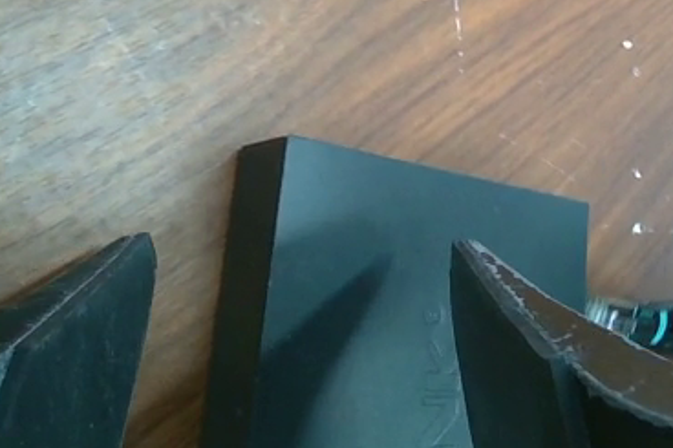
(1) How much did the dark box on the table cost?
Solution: Can't tell from the photo
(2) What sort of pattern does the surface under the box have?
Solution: Brown streaky wood grain
(3) Should the hand be moved left or right to match up with the point at (383, 386)? Answer in a sentence.
Solution: That's right.
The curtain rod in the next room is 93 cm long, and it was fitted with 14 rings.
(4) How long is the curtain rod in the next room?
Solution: 93 cm
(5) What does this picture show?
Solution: Two dark gripper fingers are over a flat black box on a wooden surface, with part of a shiny object with a teal band at the right edge.
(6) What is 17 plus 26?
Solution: 17 plus 26 is 43.
